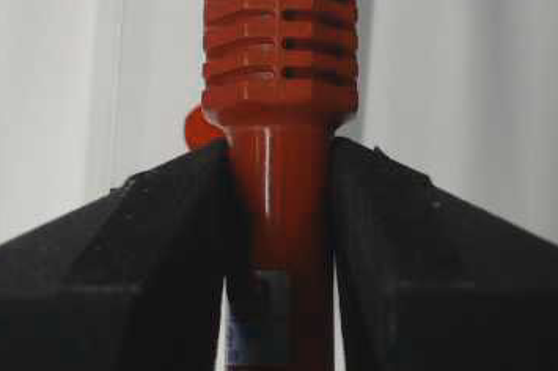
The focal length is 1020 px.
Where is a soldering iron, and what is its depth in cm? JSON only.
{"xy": [279, 129], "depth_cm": 15.0}
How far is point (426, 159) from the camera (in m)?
0.289
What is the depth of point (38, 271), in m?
0.089
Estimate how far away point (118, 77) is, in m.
0.263
